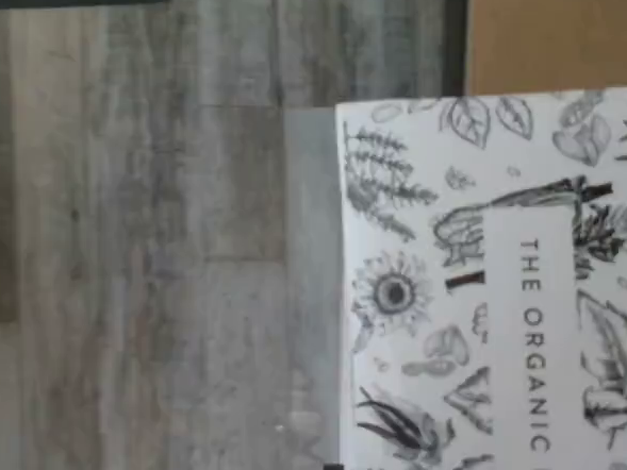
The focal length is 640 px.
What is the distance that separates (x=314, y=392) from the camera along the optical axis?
0.414 m

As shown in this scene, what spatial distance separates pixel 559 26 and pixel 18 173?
0.327 metres

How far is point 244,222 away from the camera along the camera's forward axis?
1.337ft

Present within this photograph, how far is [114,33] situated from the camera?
40.1 centimetres

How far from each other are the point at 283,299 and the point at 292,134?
0.105 m

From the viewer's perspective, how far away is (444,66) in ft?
1.302

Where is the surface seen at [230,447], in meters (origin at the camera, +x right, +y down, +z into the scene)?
(-0.054, 0.138, 0.418)

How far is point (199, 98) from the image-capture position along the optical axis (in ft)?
1.319

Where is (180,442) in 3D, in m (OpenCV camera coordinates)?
(-0.086, 0.135, 0.419)

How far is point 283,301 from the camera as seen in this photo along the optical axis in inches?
16.16

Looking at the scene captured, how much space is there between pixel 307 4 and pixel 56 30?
0.155 m

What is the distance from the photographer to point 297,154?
0.403m

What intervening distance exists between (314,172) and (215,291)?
9.9 cm

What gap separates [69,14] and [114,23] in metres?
0.028

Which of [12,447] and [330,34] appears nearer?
[330,34]

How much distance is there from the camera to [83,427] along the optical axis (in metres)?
0.420

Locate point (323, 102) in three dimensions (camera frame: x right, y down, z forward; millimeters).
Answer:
(6, -82, 400)

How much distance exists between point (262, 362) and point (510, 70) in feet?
0.752

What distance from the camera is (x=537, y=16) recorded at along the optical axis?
1.049 feet

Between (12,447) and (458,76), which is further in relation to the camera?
(12,447)
